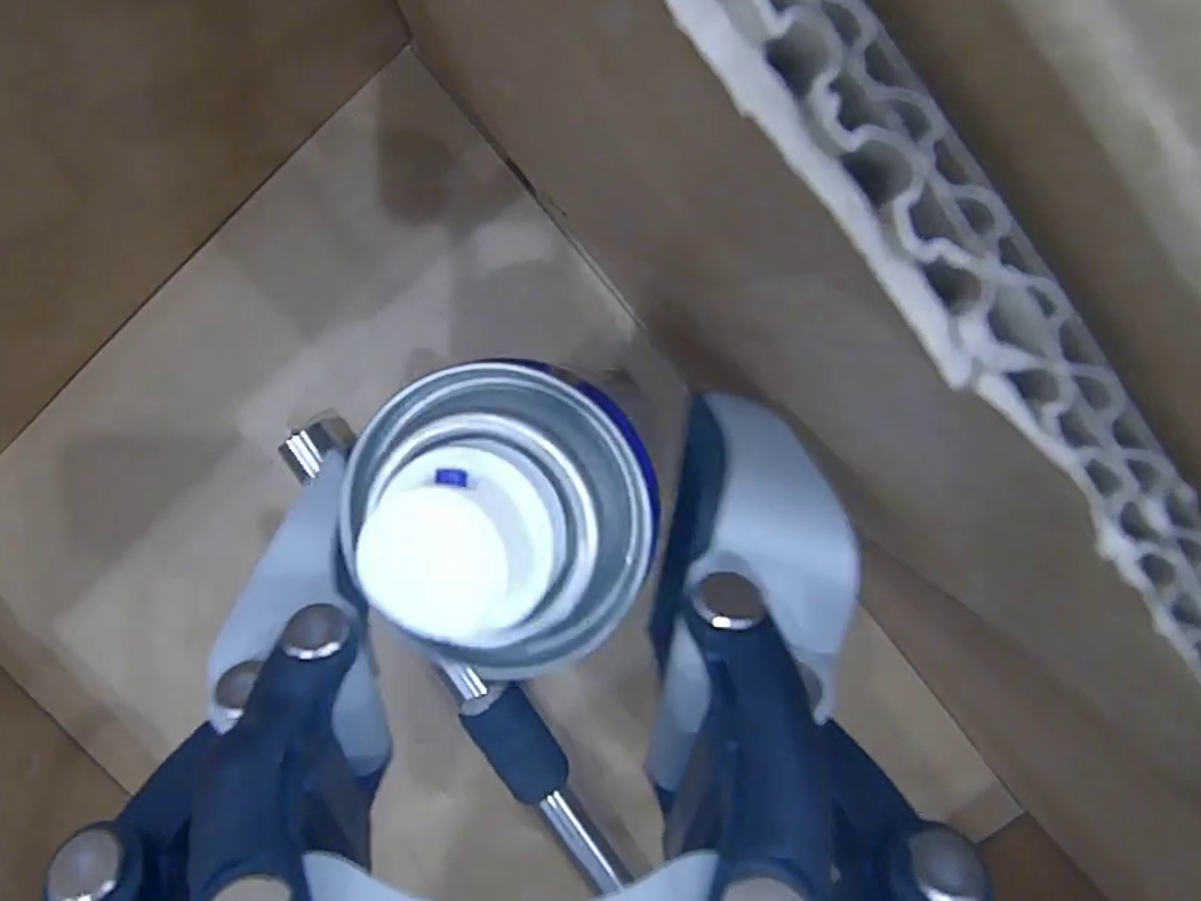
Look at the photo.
The true width of the upright blue spray can is four centimetres.
Measured from the camera, the upright blue spray can is nine centimetres away.
By my estimate, the black grip is nineteen centimetres from the camera.
